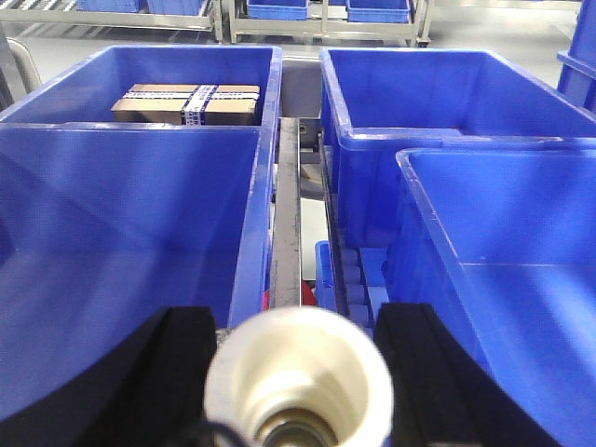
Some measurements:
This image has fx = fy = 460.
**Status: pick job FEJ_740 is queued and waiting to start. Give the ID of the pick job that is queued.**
The queued pick job is FEJ_740.

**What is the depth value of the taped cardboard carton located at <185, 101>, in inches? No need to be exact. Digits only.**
31

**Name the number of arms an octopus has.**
An octopus has eight arms.

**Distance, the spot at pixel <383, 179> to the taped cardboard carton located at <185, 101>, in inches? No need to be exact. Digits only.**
16

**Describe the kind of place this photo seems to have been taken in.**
a warehouse or sorting area

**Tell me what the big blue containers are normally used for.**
They are used for holding, sorting and moving goods.

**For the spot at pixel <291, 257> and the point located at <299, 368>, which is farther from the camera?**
spot at pixel <291, 257>

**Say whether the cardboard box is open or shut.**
taped shut

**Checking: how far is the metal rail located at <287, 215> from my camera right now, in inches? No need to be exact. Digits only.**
24

